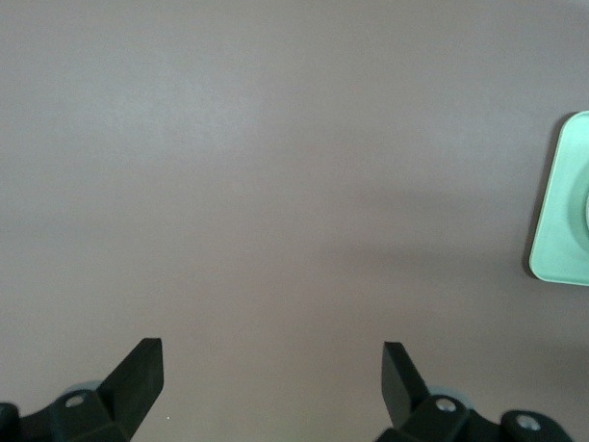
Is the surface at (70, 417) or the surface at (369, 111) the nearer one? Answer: surface at (70, 417)
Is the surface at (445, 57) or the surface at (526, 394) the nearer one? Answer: surface at (445, 57)
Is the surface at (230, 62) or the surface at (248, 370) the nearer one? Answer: surface at (230, 62)
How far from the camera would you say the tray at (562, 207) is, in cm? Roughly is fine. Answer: 57
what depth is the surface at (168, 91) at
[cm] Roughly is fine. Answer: 56
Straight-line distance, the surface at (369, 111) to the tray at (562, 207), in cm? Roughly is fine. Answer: 34
